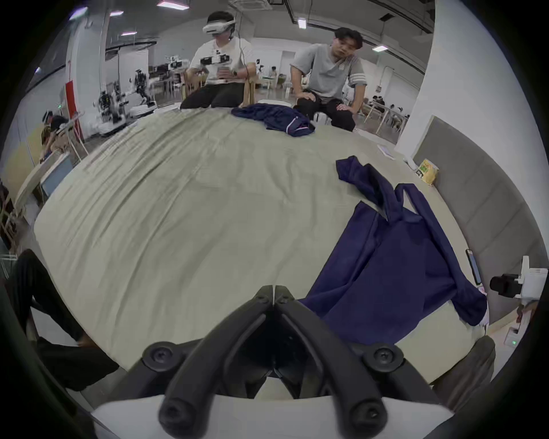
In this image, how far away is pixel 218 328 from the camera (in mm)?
65

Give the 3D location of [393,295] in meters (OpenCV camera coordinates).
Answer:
(0.207, 0.132, 0.215)

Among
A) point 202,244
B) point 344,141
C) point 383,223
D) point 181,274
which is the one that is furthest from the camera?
point 344,141

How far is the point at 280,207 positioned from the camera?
12.87 inches

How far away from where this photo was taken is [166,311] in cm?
17.3

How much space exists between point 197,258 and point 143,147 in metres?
0.547

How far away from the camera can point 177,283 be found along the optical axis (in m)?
0.204

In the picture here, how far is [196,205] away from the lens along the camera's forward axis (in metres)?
0.300

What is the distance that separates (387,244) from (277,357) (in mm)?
310

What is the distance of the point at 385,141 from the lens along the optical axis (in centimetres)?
272.7

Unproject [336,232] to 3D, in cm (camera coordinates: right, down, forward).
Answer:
(12.2, 2.4, 30.6)

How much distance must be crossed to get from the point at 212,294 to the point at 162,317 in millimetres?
87

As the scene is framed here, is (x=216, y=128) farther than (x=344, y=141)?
No

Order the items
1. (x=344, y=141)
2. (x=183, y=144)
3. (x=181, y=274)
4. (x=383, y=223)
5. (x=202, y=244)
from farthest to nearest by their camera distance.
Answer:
(x=344, y=141) > (x=183, y=144) > (x=383, y=223) > (x=202, y=244) > (x=181, y=274)

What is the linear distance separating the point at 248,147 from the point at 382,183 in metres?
0.405

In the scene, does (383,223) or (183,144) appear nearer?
(383,223)

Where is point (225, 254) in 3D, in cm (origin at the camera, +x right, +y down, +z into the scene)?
(-7.8, 5.5, 24.6)

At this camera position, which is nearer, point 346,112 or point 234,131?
point 234,131

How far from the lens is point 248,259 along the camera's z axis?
0.246 metres

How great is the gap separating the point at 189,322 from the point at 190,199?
0.233 metres

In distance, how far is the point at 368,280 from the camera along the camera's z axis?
0.759ft

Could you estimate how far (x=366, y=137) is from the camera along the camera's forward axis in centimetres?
251.4

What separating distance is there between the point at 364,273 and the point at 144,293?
1.176 ft
